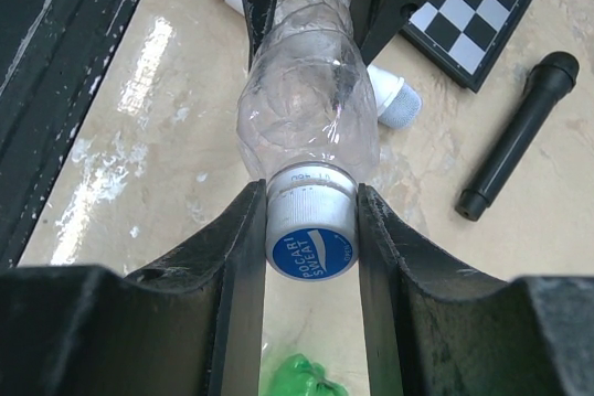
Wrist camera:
> Of two statements, 'the white microphone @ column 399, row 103 is left of the centre' and 'the white microphone is right of the centre', which is false, the second or the first?
The first
> If the white microphone slid sideways at a constant speed, which way, right or left, would get it out of the photo sooner?
Right
> If this image loads line by line from the top down, which of the white microphone or the white cap @ column 313, row 237 appears on screen first?
The white microphone
> If they were exactly equal in size, which would fill more of the frame: the white cap @ column 313, row 237 or the white microphone?
The white cap
> Is it false that the white microphone is closer to the camera than the white cap @ column 313, row 237?
Yes
